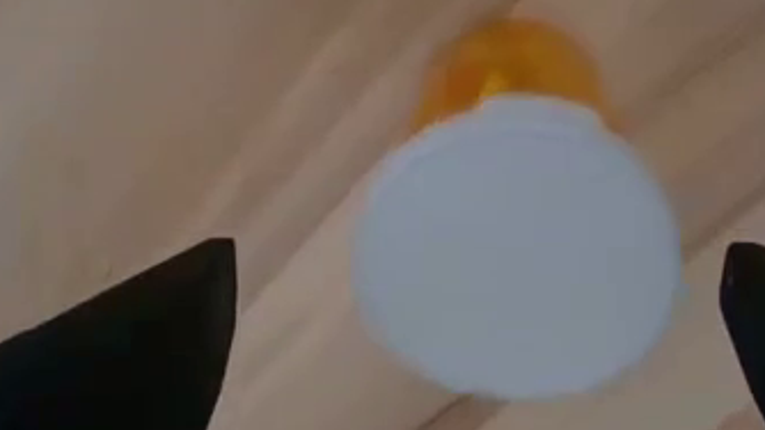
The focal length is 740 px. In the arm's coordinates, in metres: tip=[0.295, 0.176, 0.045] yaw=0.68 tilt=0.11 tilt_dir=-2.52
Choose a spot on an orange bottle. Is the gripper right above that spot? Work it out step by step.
Orange bottle: at (518, 229)
Where the gripper would land: (497, 283)
Offset right in the image ≈ 0.003 m
Offset up in the image ≈ 0.012 m
Image right, in the arm's axes = (cos(yaw), sin(yaw)) = (cos(0.68), sin(0.68)) = (0.778, 0.629)
Image up, in the arm's axes = (-sin(yaw), cos(yaw)) = (-0.629, 0.778)
Move = offset right * image right + offset up * image up = 0.003 * (0.778, 0.629) + 0.012 * (-0.629, 0.778) = (-0.005, 0.011) m
New position = tip + move = (0.295, 0.176) + (-0.005, 0.011) = (0.290, 0.187) m
Length of the move = sqrt((-0.005)^2 + 0.011^2) = 0.012 m
Lined up (within 0.02 m)? 0.012 < 0.02, so yes
